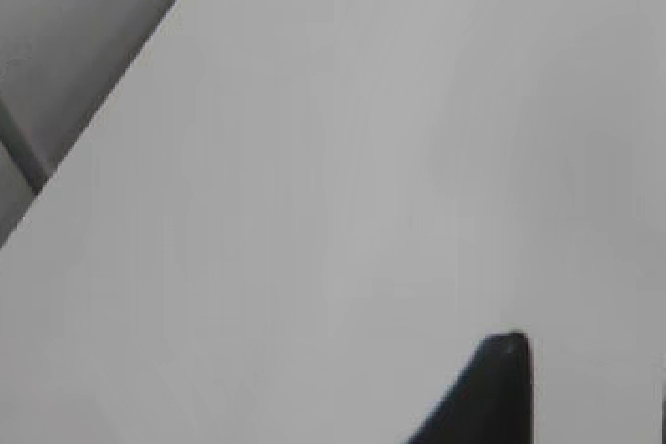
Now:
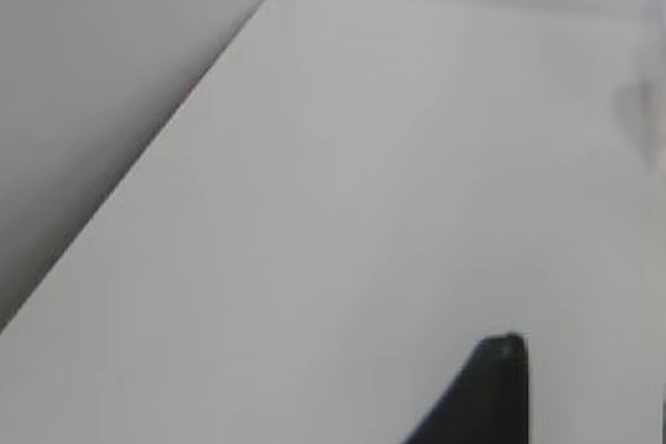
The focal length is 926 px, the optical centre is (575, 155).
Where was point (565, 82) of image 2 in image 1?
out of view
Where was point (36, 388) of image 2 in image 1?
[171, 121]
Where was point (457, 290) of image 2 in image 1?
[571, 36]
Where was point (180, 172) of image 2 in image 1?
out of view
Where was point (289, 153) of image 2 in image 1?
out of view
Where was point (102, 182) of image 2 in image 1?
out of view
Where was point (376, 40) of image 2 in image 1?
out of view
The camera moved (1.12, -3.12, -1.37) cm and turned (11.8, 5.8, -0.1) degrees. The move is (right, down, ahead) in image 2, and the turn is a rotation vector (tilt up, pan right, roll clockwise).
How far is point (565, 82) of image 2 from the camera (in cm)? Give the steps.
Same point in image 1: out of view, so can't triangulate
Depth ≈ 62.5 cm
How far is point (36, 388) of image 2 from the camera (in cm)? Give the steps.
Same point in image 1: (171, 121)
Lens distortion: too large to triangulate
Depth ≈ 39.4 cm
